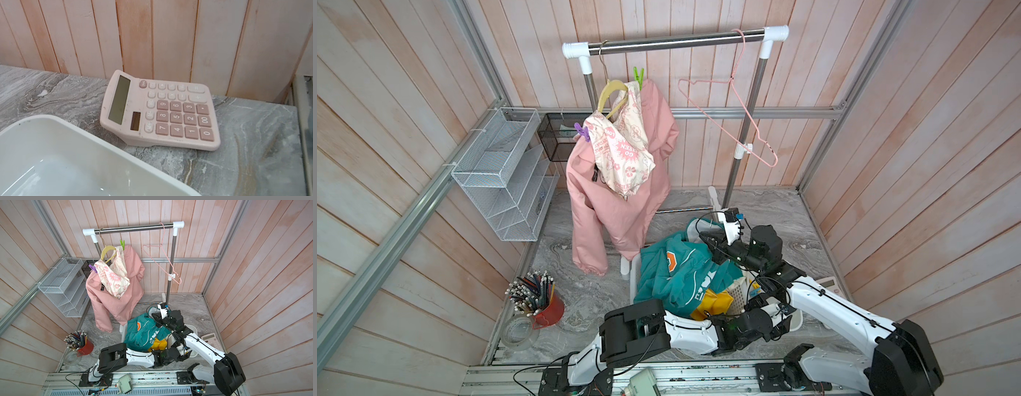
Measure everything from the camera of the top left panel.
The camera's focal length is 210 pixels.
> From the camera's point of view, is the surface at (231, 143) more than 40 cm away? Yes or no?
no
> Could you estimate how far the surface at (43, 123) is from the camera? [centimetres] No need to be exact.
22 cm
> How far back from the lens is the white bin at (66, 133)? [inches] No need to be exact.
8 in
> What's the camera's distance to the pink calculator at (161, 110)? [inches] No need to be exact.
12 in
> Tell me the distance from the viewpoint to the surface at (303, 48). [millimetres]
358 mm
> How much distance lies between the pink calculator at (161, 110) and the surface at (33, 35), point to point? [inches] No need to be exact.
16 in
